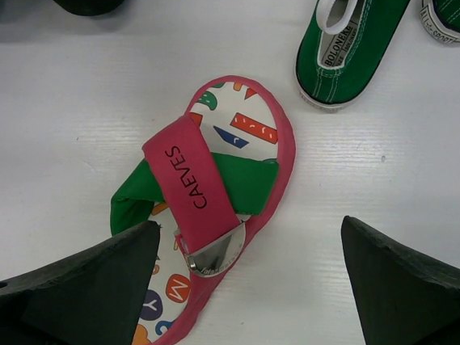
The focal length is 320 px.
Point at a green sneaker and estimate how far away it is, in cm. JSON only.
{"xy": [340, 55], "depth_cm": 22.2}
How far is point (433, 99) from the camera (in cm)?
28.7
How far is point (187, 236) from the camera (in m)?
0.21
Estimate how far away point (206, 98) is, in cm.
26.5
